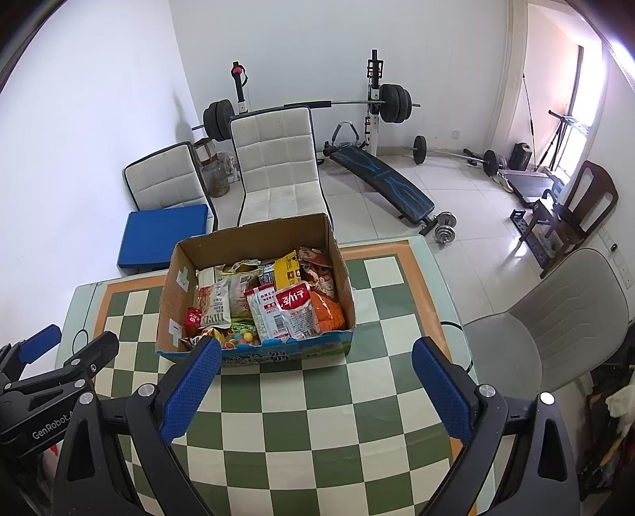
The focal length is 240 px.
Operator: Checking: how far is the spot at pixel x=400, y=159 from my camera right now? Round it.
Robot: 212 cm
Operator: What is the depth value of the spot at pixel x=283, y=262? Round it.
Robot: 50 cm
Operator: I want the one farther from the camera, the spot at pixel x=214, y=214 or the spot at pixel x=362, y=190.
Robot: The spot at pixel x=362, y=190
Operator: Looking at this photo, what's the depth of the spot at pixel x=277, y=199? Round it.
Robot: 118 cm
